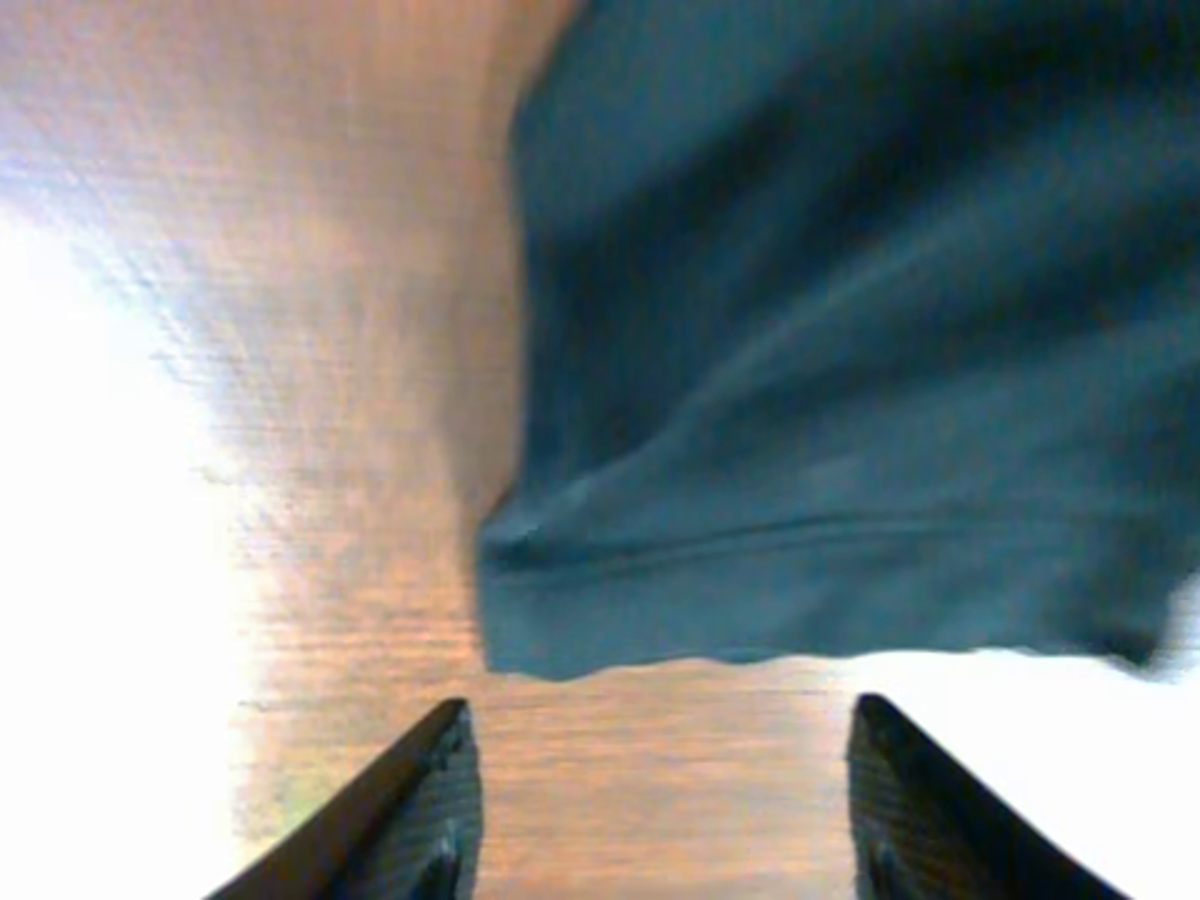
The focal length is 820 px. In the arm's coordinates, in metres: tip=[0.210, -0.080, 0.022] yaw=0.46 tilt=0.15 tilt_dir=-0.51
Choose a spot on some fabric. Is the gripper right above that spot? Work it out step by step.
Fabric: pixel (998, 266)
Where the gripper would land: (644, 541)
Offset right in the picture ≈ 0.047 m
Offset up in the picture ≈ 0.043 m
Picture right, in the arm's axes = (cos(yaw), sin(yaw)) = (cos(0.46), sin(0.46)) = (0.896, 0.444)
Picture up, in the arm's axes = (-sin(yaw), cos(yaw)) = (-0.444, 0.896)
Move = offset right * picture right + offset up * picture up = 0.047 * (0.896, 0.444) + 0.043 * (-0.444, 0.896) = (0.023, 0.059) m
Goal = tip + move = (0.210, -0.080) + (0.023, 0.059) = (0.233, -0.021) m
Distance to move = sqrt(0.023^2 + 0.059^2) = 0.063 m
Lined up (within 0.02 m)? 0.063 >= 0.02, so no
